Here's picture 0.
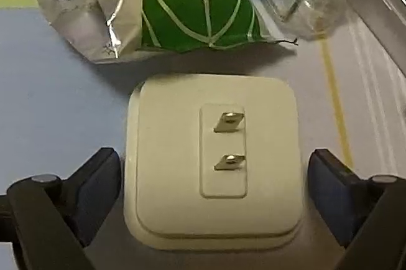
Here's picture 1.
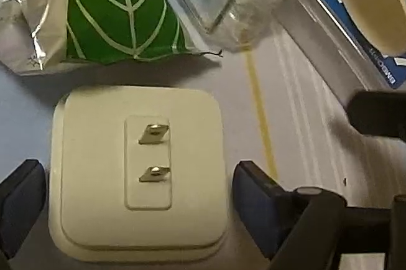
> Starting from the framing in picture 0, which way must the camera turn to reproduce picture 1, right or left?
Right
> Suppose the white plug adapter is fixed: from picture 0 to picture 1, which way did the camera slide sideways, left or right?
Right
